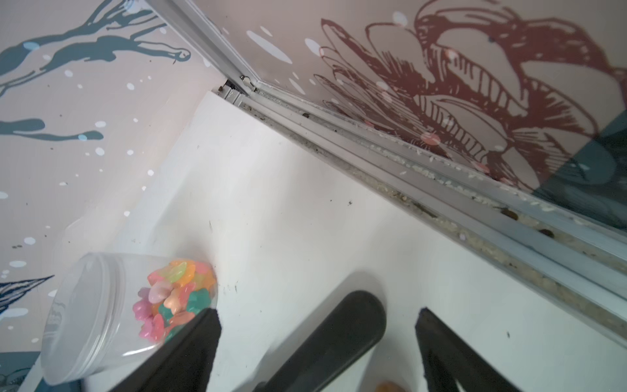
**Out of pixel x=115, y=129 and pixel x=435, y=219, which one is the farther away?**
pixel x=115, y=129

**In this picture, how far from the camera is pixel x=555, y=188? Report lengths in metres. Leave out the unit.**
0.155

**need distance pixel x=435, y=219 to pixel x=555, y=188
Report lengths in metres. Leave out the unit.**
0.079

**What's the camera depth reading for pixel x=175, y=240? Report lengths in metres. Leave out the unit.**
0.296

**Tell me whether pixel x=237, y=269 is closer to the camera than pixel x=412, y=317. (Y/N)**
N.

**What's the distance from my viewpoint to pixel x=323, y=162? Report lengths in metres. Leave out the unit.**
0.222

